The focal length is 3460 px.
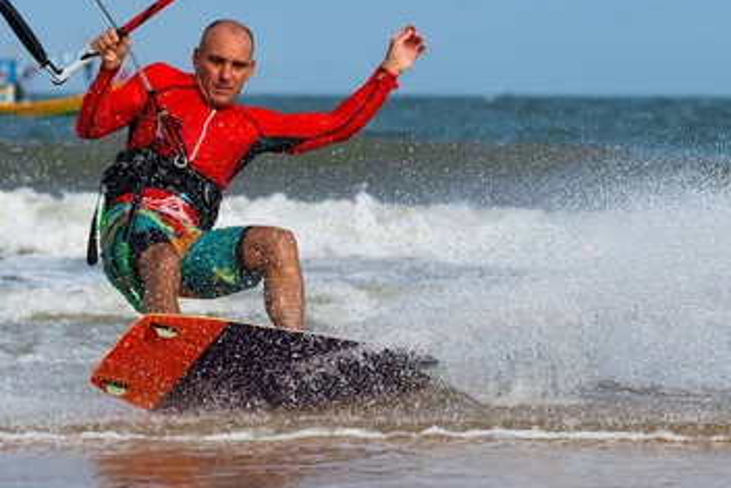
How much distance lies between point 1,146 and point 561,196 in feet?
39.6

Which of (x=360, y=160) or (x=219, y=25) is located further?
(x=360, y=160)

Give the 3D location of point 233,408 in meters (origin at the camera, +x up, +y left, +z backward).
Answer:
(-0.65, 0.52, -13.67)

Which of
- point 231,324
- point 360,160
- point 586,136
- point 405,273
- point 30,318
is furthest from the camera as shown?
point 586,136

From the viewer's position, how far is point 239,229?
13.5m

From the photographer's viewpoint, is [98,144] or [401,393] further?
[98,144]

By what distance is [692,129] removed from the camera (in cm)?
7124

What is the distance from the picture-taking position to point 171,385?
13.3 m

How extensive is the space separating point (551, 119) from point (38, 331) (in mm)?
58939

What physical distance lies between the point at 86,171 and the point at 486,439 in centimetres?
2851

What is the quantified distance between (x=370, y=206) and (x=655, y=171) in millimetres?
5797

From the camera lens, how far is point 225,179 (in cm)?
1430

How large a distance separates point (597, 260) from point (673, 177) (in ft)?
42.5

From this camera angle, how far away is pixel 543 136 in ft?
193

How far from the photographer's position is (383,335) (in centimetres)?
1664

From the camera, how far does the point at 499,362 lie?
1554 centimetres

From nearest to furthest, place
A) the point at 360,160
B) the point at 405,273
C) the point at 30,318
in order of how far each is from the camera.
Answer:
the point at 30,318 → the point at 405,273 → the point at 360,160

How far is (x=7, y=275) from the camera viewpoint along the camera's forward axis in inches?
1052

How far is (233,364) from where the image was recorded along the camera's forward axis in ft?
43.4

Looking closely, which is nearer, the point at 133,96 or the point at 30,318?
the point at 133,96

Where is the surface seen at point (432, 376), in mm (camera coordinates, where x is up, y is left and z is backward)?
(-555, -282, -14460)

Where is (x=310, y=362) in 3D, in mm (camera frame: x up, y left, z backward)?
(-454, 211, -13265)

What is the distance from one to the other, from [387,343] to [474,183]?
79.0ft
